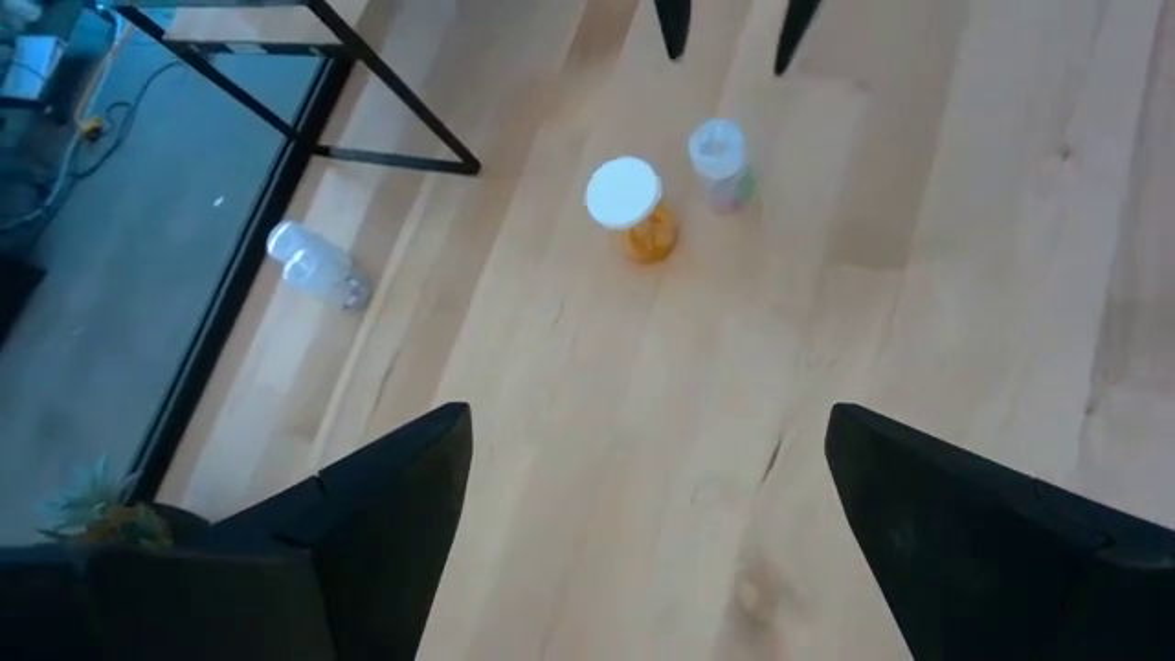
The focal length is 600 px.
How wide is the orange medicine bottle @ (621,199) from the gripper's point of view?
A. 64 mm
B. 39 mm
B
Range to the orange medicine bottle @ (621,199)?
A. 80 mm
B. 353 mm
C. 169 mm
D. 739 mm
B
